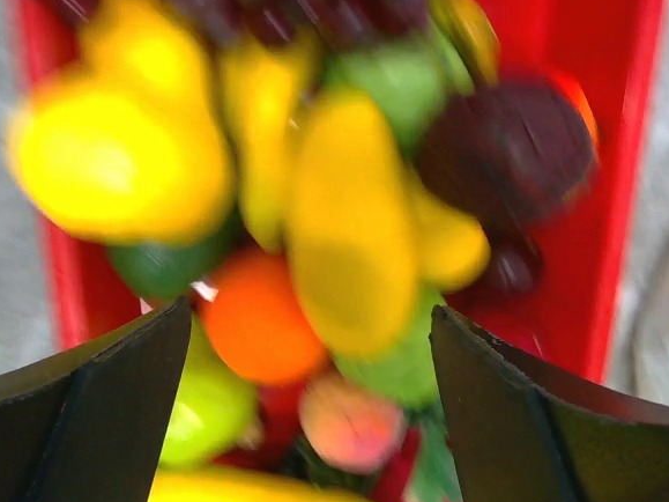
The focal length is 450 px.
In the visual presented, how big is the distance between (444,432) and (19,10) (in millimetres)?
290

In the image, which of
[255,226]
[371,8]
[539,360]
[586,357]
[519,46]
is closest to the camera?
[539,360]

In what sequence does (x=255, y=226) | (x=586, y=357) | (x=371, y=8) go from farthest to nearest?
1. (x=586, y=357)
2. (x=255, y=226)
3. (x=371, y=8)

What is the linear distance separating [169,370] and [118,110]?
0.09 meters

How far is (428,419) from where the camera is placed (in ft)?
0.89

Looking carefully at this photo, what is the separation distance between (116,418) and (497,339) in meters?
0.09

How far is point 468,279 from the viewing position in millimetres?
254

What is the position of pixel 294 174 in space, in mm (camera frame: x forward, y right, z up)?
(205, -18, 35)

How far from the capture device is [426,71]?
206mm

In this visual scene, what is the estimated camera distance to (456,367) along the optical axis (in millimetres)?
119

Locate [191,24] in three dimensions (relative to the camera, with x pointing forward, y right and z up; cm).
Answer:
(17.1, -5.4, 8.6)

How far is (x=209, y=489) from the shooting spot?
257mm

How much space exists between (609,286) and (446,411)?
0.563 ft

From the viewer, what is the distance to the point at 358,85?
209mm

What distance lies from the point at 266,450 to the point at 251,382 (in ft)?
0.27

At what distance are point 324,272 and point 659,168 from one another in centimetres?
27.2

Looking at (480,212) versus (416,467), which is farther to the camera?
(416,467)

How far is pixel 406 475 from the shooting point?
26.9 centimetres

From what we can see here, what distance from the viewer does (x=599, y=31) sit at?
24.6 cm

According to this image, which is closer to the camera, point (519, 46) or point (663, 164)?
point (519, 46)

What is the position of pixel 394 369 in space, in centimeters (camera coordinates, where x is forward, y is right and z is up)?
(23.4, 3.1, -6.1)

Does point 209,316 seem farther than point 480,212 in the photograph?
Yes

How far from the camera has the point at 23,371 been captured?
0.09m
